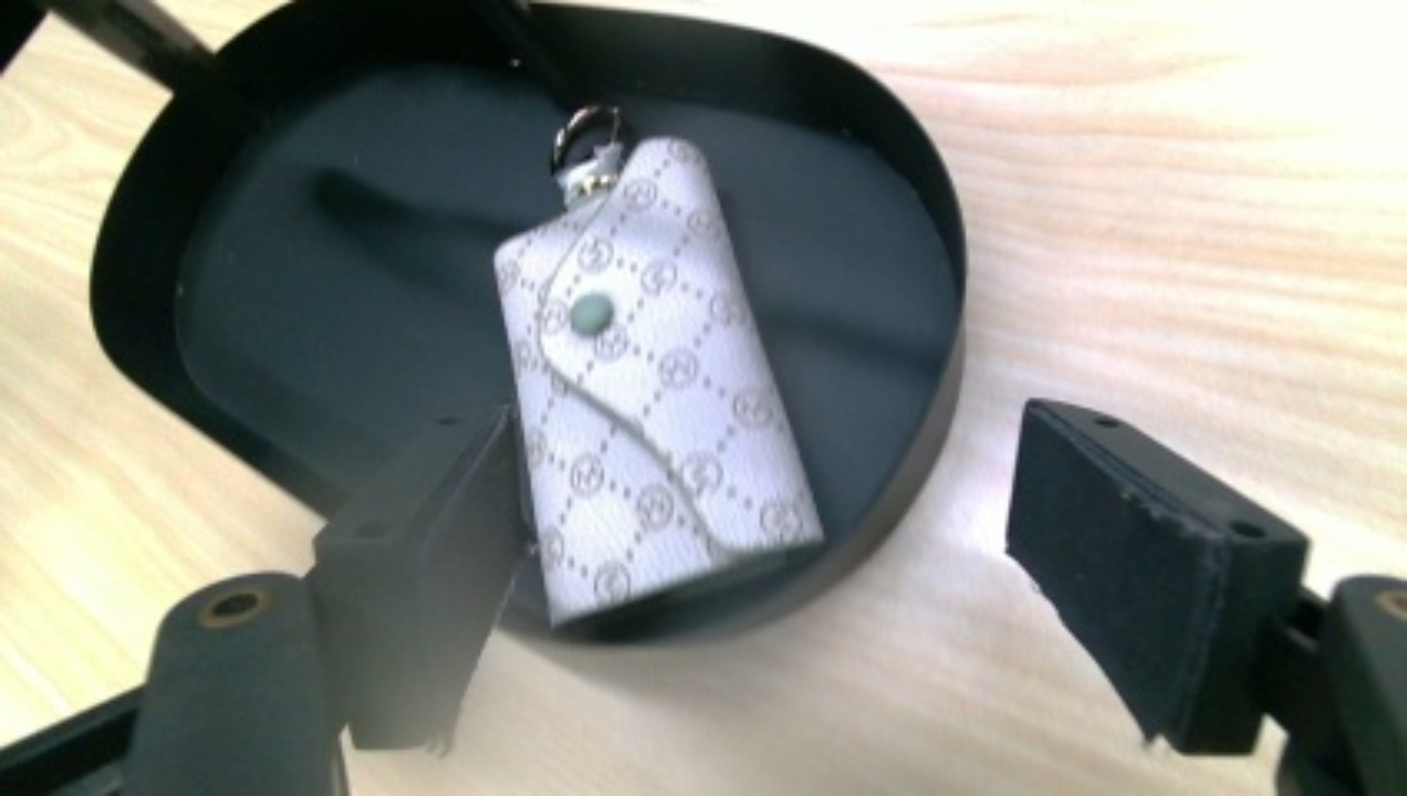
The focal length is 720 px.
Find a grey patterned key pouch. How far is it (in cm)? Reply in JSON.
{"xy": [671, 492], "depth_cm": 14.9}
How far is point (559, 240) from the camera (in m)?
0.179
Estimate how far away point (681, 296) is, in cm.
16.0
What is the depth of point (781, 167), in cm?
19.2
